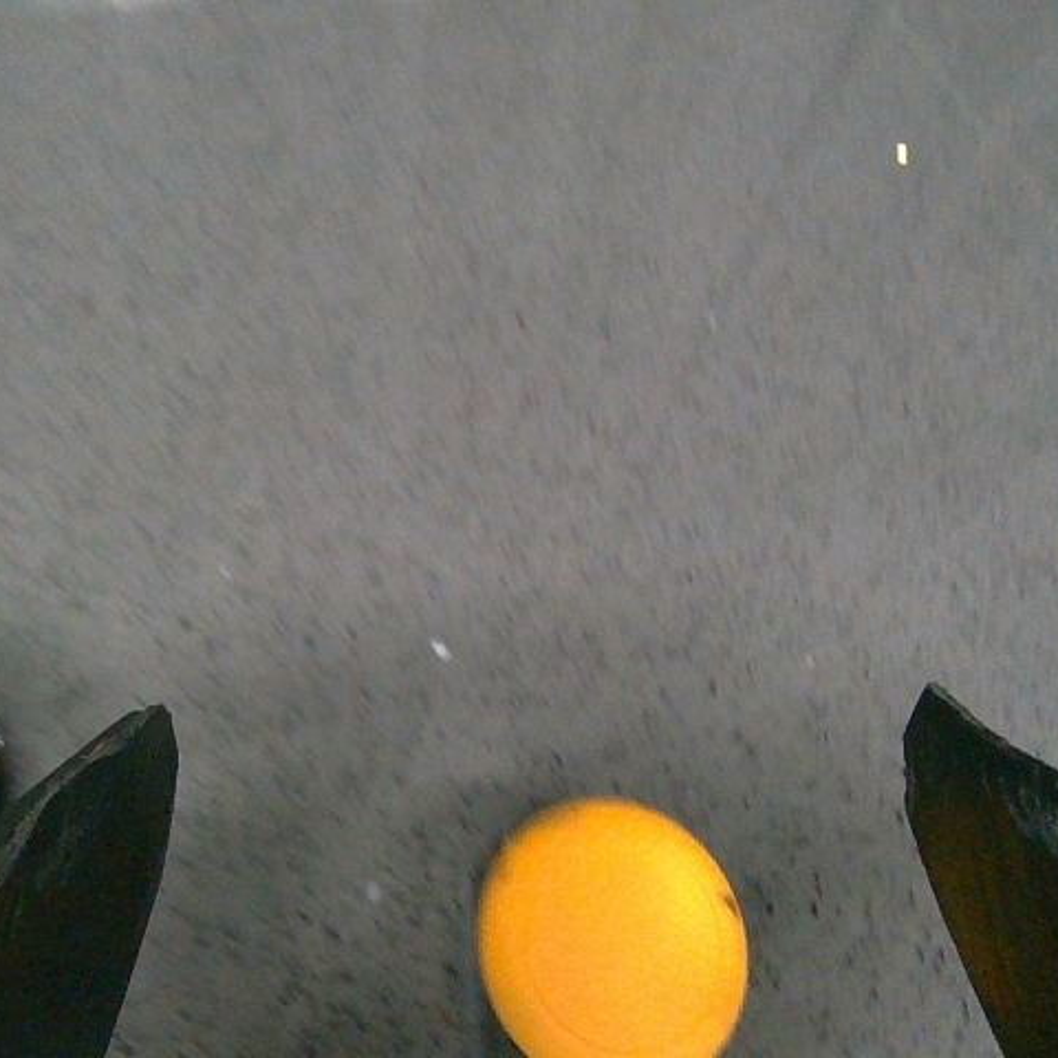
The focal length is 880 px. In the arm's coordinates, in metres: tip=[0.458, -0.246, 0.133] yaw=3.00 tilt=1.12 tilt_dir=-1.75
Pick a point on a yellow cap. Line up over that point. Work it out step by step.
Yellow cap: at (613, 948)
Going straight down, the gripper lands at: (430, 918)
Offset right in the image ≈ 0.021 m
Offset up in the image ≈ -0.017 m
Image right, in the arm's axes = (cos(yaw), sin(yaw)) = (cos(3.00), sin(3.00)) = (-0.990, 0.141)
Image up, in the arm's axes = (-sin(yaw), cos(yaw)) = (-0.141, -0.990)
Move = offset right × image right + offset up × image up = 0.021 × (-0.990, 0.141) + (-0.017) × (-0.141, -0.990) = (-0.018, 0.020) m
New position = tip + move = (0.458, -0.246) + (-0.018, 0.020) = (0.440, -0.226) m
Length of the move = √((-0.018)² + 0.020²) = 0.027 m
Lined up to begin with (within 0.02 m)? 0.027 ≥ 0.02, so no
